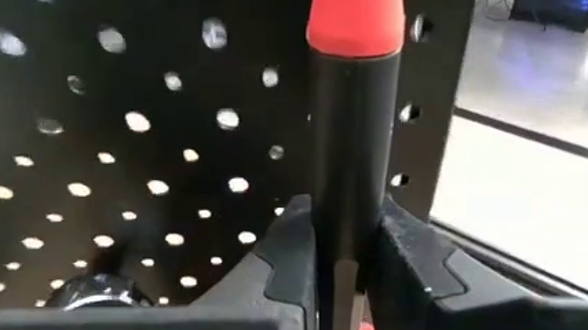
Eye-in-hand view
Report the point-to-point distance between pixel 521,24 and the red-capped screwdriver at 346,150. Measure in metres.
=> roughly 3.24 meters
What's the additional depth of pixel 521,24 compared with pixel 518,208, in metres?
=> roughly 1.17 meters
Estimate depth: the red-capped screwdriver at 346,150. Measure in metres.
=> roughly 0.08 meters
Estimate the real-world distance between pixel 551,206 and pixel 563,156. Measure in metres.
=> roughly 0.34 meters
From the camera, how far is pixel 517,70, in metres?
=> roughly 2.39 meters
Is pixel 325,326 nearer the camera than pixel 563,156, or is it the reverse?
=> pixel 325,326
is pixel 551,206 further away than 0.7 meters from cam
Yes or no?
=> yes
